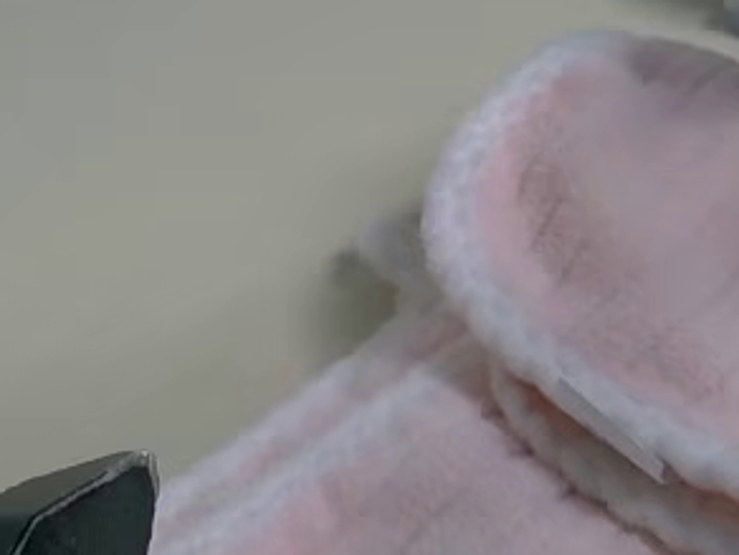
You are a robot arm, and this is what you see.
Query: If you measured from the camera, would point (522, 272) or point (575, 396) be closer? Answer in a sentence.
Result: Between point (522, 272) and point (575, 396), the one more in the foreground is point (575, 396).
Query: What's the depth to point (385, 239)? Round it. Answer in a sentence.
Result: Point (385, 239) lies at roughly 0.26 m from the camera.
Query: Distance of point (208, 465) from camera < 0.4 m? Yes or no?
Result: yes
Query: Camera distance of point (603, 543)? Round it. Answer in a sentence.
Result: The range from the camera to point (603, 543) is 0.17 m.
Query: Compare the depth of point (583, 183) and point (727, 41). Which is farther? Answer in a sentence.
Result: Of the pair point (583, 183) and point (727, 41), the one farther out is point (727, 41).
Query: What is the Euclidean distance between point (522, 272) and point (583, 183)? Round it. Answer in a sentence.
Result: Taking depth into account, point (522, 272) and point (583, 183) are 0.03 m apart.
